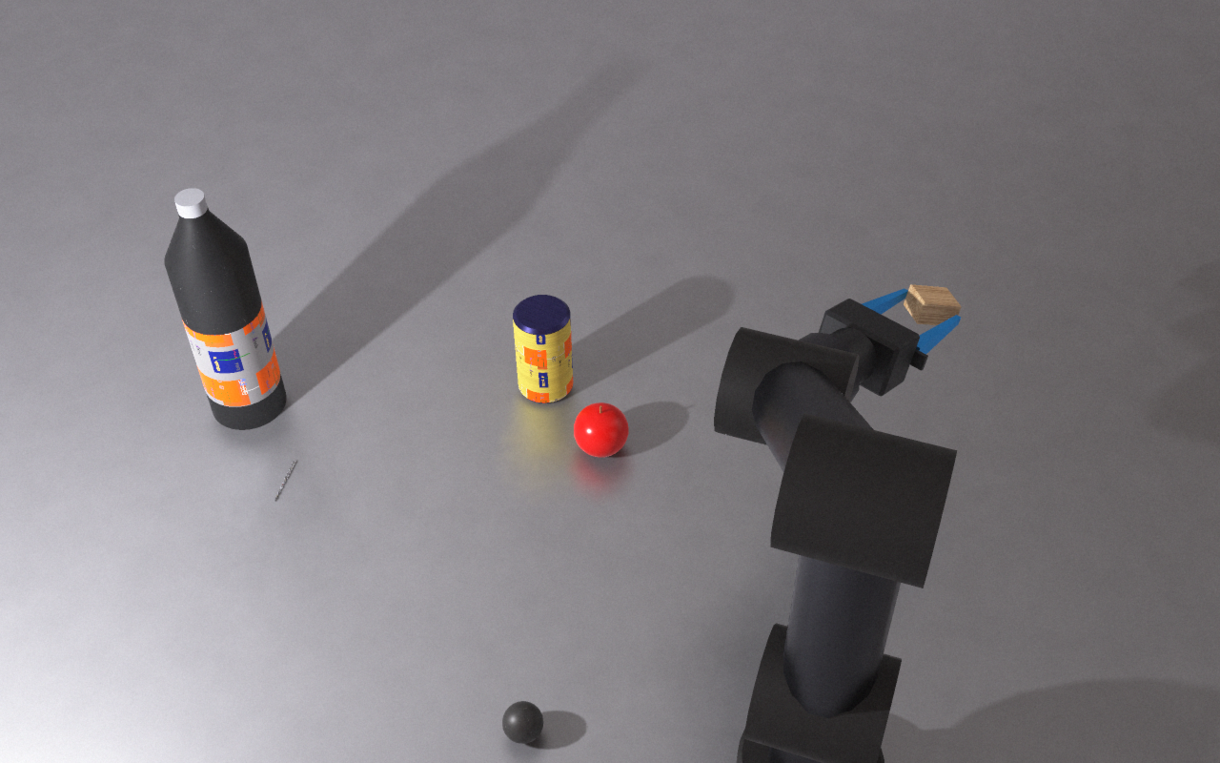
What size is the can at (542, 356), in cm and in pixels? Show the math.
Real size ≈ 13.1 cm
Endpoints: (540, 294), (545, 402)
Size in pixels = √((545 − 540)² + (402 − 294)²) = 108 px
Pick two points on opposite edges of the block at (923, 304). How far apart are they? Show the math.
Real size ≈ 6.0 cm
Endpoints: (903, 303), (960, 308)
Size in pixels = √((960 − 903)² + (308 − 303)²) = 57 px
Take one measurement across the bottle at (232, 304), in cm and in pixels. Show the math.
Real size ≈ 8.6 cm
Endpoints: (182, 319), (260, 297)
Size in pixels = √((260 − 182)² + (319 − 297)²) = 81 px
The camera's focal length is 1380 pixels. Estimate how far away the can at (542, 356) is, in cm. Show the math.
Distance = focal length × real size / size in pixels = 1380 × 13.1 / 108 = 167.4 cm
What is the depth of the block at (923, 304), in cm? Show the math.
Distance = focal length × real size / size in pixels = 1380 × 6.0 / 57 = 145.3 cm
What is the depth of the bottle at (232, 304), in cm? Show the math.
Distance = focal length × real size / size in pixels = 1380 × 8.6 / 81 = 146.5 cm
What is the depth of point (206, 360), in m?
1.53
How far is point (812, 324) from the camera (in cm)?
172.5
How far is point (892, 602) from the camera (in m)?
1.06
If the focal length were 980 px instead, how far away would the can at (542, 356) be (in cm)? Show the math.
Distance = focal length × real size / size in pixels = 980 × 13.1 / 108 = 118.9 cm
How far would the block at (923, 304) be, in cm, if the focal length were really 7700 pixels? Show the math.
Distance = focal length × real size / size in pixels = 7700 × 6.0 / 57 = 810.5 cm
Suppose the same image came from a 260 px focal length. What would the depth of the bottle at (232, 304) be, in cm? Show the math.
Distance = focal length × real size / size in pixels = 260 × 8.6 / 81 = 27.6 cm
